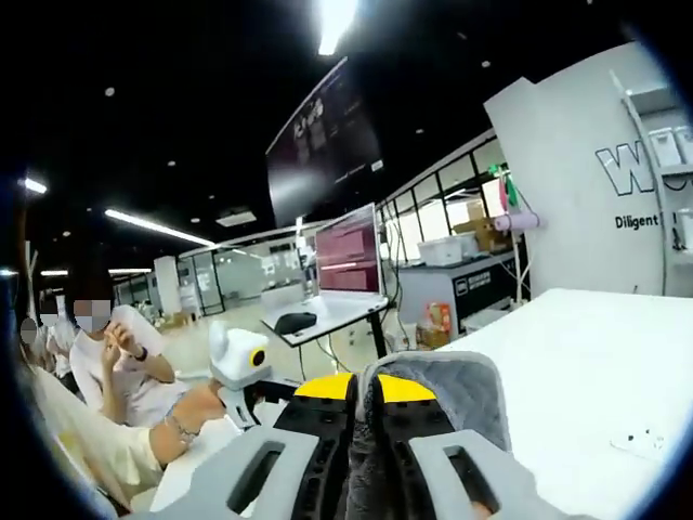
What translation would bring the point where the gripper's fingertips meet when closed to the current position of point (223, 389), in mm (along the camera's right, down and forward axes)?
(-184, 96, 97)

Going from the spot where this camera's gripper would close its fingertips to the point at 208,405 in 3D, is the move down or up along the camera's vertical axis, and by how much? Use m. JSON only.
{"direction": "down", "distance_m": 0.130}

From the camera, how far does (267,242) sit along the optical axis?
6.067 m

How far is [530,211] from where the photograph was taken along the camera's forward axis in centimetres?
169.7

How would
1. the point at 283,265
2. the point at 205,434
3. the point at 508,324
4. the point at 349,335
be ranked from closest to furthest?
the point at 205,434 < the point at 508,324 < the point at 349,335 < the point at 283,265

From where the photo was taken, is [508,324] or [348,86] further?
[508,324]

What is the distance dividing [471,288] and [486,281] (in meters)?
0.225

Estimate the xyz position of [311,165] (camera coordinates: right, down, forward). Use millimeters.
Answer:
(-139, -301, 598)

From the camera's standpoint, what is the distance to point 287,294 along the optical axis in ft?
10.416

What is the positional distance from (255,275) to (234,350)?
6.487 meters

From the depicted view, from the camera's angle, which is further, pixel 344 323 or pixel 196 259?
pixel 196 259

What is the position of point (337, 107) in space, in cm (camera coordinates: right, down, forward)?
(-5.6, -40.2, 46.0)

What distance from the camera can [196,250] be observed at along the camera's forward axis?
5564 millimetres

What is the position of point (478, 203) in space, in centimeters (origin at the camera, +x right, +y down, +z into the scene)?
(200.7, -114.2, 340.6)

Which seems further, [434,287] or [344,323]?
[434,287]

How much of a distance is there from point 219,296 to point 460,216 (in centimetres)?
653.4

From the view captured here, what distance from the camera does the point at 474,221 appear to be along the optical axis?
245.0 cm

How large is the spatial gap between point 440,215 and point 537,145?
2.882m

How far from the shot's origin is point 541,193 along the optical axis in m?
1.720

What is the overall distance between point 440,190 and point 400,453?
4.766 metres

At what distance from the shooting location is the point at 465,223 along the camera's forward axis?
8.758 feet

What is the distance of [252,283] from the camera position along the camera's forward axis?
19.880ft

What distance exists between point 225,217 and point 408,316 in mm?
4581

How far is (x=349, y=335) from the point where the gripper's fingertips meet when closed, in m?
3.009

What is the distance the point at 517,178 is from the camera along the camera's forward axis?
194.7cm

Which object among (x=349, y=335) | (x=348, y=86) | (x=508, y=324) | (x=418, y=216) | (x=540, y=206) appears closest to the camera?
(x=348, y=86)

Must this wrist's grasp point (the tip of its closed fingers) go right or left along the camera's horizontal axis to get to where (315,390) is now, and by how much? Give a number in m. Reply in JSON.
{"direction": "left", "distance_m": 0.031}
